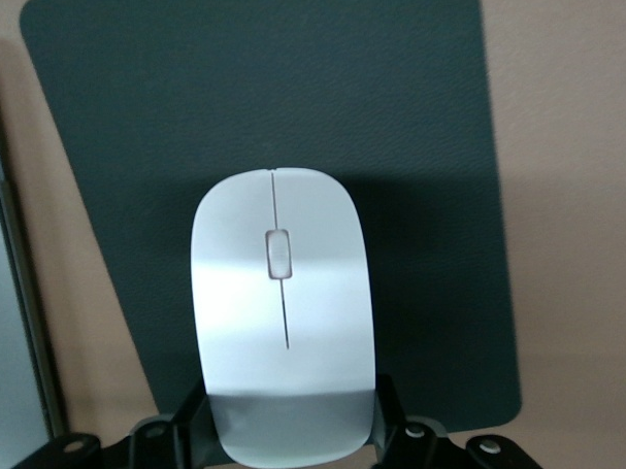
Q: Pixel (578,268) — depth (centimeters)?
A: 16 cm
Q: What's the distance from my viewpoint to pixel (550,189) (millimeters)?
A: 150 mm
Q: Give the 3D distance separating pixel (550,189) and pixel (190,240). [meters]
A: 0.14 m
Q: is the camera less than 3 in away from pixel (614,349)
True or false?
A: false
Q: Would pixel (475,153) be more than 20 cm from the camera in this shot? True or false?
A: false
